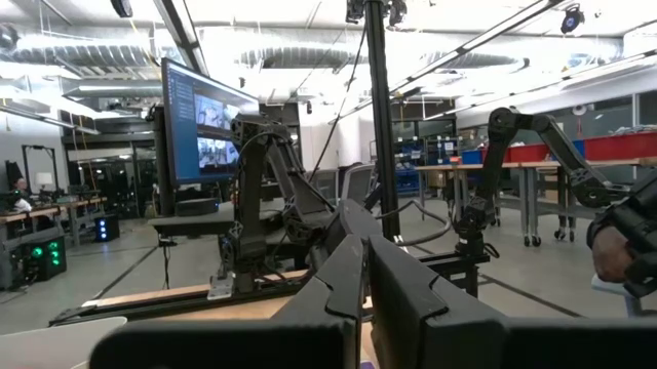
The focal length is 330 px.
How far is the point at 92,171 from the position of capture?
535.6 cm

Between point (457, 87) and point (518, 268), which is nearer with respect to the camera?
point (518, 268)

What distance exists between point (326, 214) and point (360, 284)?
1.623ft

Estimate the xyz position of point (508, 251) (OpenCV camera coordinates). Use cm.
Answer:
(187.2, 67.0, 349.1)

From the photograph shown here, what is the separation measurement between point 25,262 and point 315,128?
4121 mm

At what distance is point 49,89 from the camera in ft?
14.720

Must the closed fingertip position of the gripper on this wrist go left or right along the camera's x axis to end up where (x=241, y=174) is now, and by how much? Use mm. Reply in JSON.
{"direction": "left", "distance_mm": 194}

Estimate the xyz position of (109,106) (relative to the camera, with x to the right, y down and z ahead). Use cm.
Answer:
(-346.9, -128.6, 515.7)

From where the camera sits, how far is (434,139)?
5.356 metres

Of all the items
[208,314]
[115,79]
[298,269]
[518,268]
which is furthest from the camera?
[115,79]

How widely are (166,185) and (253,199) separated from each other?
625mm

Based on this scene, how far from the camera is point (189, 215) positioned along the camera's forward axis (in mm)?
1217

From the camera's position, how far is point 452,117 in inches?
214.43

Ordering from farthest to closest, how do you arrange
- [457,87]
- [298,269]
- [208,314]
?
[457,87], [298,269], [208,314]

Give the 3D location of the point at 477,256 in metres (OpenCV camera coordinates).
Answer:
(0.388, 0.182, 0.877)

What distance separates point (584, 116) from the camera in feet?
15.853

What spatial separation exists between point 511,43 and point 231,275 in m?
5.213

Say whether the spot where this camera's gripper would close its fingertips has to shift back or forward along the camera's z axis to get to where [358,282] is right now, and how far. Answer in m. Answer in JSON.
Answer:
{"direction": "back", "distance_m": 0.037}

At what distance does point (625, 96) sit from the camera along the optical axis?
4.496 m

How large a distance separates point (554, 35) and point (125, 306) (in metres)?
5.835

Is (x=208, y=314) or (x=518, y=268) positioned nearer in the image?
(x=208, y=314)

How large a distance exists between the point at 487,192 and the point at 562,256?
302.6 centimetres

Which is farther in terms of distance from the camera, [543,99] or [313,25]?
[543,99]

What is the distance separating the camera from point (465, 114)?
5.381 meters

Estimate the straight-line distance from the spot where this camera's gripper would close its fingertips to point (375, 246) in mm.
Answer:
13

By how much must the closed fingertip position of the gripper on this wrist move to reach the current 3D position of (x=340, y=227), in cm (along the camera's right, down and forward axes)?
(0.3, 3.6, 35.9)

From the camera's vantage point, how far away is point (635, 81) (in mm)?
4401
